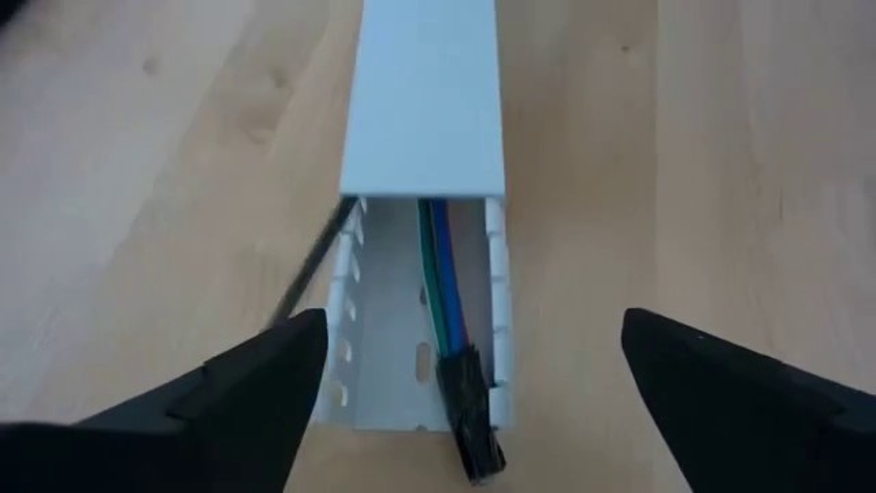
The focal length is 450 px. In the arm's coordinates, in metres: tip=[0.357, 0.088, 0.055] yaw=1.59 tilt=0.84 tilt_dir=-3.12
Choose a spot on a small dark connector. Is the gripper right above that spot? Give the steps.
Small dark connector: at (471, 410)
Spot straight below the gripper: (473, 370)
Error right in the image ~ 0.000 m
Error up in the image ~ -0.012 m
Image right, in the arm's axes = (cos(yaw), sin(yaw)) = (cos(1.59), sin(1.59)) = (-0.019, 1.000)
Image up, in the arm's axes = (-sin(yaw), cos(yaw)) = (-1.000, -0.019)
Move = error right * image right + error up * image up = 0.000 * (-0.019, 1.000) + (-0.012) * (-1.000, -0.019) = (0.012, 0.000) m
Goal = tip + move = (0.357, 0.088) + (0.012, 0.000) = (0.369, 0.088) m
Distance to move = sqrt(0.012**2 + 0.000**2) = 0.012 m
Lined up (within 0.02 m)? 0.012 < 0.02, so yes
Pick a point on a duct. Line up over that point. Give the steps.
Duct: at (424, 123)
Spot straight below the gripper: (473, 370)
Error right in the image ~ -0.015 m
Error up in the image ~ 0.070 m
Image right, in the arm's axes = (cos(yaw), sin(yaw)) = (cos(1.59), sin(1.59)) = (-0.019, 1.000)
Image up, in the arm's axes = (-sin(yaw), cos(yaw)) = (-1.000, -0.019)
Move = error right * image right + error up * image up = -0.015 * (-0.019, 1.000) + 0.070 * (-1.000, -0.019) = (-0.070, -0.016) m
Goal = tip + move = (0.357, 0.088) + (-0.070, -0.016) = (0.287, 0.072) m
Distance to move = sqrt((-0.070)**2 + (-0.016)**2) = 0.072 m
Lined up before the move (within 0.02 m)? 0.072 >= 0.02, so no
